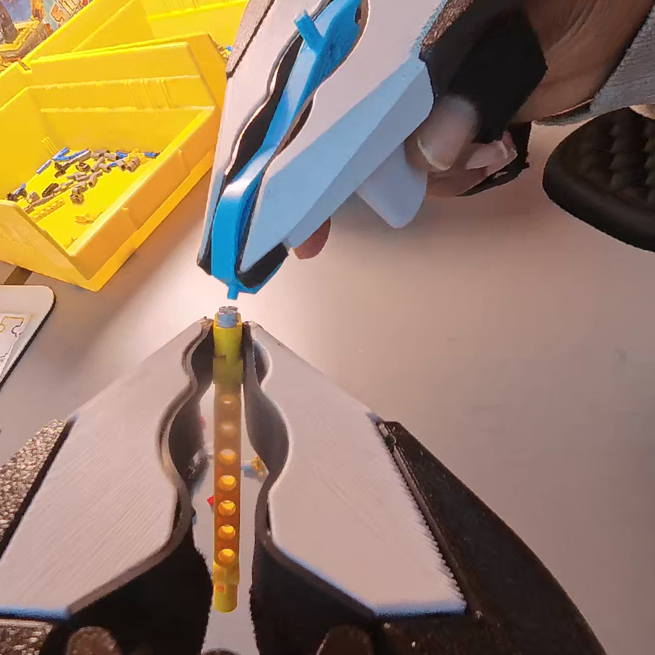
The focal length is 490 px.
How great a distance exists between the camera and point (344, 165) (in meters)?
0.13

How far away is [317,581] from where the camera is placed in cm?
6.5

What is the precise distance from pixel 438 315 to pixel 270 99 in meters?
0.20

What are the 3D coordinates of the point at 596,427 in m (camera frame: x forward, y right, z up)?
(0.253, 0.121, -0.049)

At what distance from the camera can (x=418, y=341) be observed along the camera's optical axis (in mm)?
305

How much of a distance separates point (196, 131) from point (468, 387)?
0.32 m

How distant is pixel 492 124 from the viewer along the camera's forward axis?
0.528ft

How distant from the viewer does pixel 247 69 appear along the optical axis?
0.519ft

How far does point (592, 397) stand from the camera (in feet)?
0.87

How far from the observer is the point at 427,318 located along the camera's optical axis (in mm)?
315

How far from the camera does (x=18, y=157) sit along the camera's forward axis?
554 mm

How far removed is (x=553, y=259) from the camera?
1.072 feet

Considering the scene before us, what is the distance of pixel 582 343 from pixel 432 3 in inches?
7.99

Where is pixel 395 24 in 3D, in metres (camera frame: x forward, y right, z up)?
(0.137, 0.014, 0.074)

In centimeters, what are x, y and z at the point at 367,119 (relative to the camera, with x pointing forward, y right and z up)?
(13.0, 0.8, 4.9)
